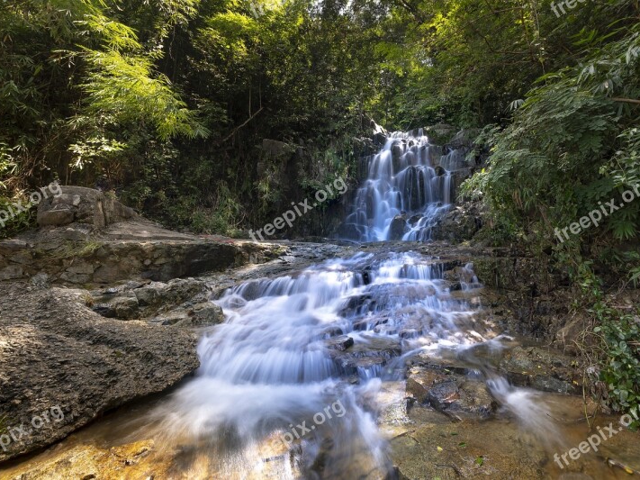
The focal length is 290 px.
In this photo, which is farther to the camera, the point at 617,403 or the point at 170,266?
the point at 170,266

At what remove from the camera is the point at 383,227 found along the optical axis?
11558mm

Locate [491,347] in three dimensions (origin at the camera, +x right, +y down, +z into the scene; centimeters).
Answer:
(234, 146, 395)

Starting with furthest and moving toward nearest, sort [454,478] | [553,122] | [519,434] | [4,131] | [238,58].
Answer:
[238,58] → [4,131] → [553,122] → [519,434] → [454,478]

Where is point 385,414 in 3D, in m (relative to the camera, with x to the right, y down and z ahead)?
(0.65, 1.73, 2.87)

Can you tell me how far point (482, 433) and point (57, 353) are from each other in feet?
13.6

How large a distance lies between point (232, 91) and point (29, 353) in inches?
442

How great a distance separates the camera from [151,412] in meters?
3.00

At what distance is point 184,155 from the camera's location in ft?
36.1

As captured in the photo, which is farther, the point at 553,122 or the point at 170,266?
the point at 170,266

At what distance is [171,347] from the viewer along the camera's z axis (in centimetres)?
366

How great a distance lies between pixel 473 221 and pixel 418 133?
760cm

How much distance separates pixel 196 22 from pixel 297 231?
8.44 meters

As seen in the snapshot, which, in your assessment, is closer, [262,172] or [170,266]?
[170,266]

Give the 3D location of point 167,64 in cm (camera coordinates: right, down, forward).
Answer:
(-545, -629, 1043)

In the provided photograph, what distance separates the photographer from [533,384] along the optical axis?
10.4 feet

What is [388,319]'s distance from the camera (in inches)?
190

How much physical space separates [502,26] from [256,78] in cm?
909

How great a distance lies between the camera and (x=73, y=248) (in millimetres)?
5787

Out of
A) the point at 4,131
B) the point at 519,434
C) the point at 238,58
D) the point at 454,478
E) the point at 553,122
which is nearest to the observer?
the point at 454,478

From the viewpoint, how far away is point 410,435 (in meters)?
2.52

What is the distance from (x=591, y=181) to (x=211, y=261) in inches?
279

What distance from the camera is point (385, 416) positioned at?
285 centimetres
